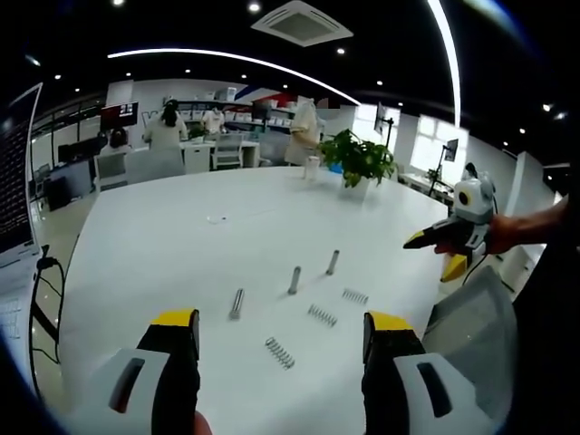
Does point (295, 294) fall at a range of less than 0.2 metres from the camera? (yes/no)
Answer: No.
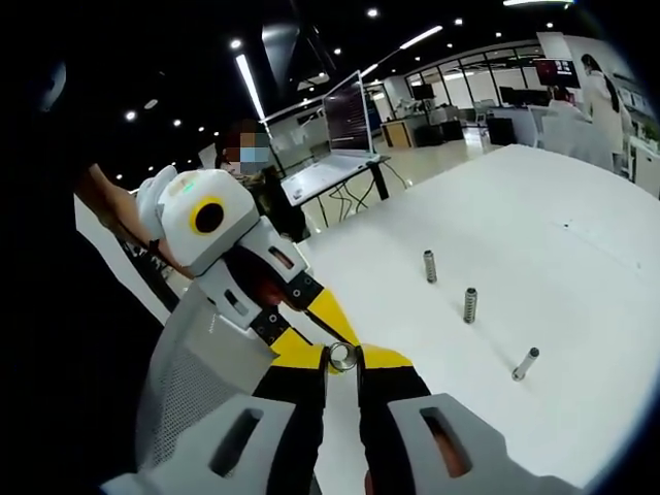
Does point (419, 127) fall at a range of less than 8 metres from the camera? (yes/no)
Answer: Yes.
